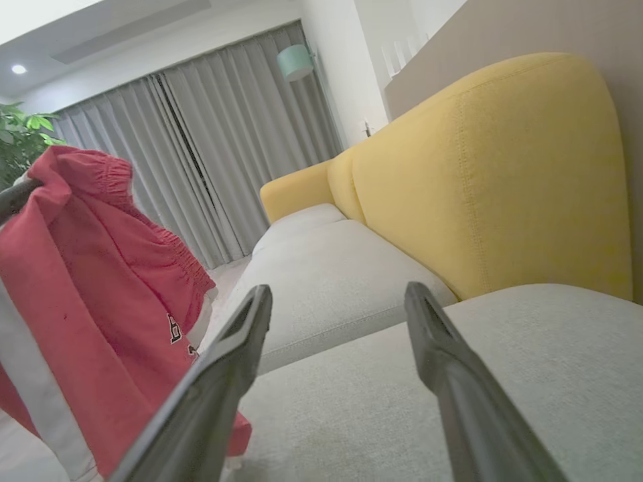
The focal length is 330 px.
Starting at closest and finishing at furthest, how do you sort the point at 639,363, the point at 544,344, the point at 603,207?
1. the point at 639,363
2. the point at 544,344
3. the point at 603,207

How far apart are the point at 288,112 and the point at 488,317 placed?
3538 mm

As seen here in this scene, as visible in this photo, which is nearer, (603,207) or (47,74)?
(603,207)

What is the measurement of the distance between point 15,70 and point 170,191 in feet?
5.304

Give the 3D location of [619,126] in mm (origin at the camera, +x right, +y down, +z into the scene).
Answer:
(506, -197, 541)

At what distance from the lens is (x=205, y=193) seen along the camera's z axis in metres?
3.647

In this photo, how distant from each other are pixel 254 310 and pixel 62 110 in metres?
4.435

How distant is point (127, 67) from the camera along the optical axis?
3.388 meters

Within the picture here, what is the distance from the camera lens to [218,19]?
3375 millimetres

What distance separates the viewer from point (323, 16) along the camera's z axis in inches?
95.31

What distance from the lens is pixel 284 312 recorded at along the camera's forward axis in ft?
2.207

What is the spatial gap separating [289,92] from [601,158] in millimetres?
3438

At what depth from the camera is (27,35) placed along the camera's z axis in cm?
266.1

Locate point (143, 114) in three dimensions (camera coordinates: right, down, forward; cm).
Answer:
(-181.5, -128.1, 349.9)

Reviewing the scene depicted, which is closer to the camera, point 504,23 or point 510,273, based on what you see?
point 510,273

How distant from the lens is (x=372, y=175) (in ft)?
3.777

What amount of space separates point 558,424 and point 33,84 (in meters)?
4.639

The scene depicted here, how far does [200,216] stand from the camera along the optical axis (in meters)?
3.678

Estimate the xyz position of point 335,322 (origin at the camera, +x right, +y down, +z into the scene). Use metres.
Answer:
(0.027, 0.151, 0.599)

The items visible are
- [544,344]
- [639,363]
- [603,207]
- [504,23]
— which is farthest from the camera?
[504,23]

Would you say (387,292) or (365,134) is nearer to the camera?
(387,292)

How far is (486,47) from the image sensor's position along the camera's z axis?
846 millimetres

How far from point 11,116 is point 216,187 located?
172.0 centimetres
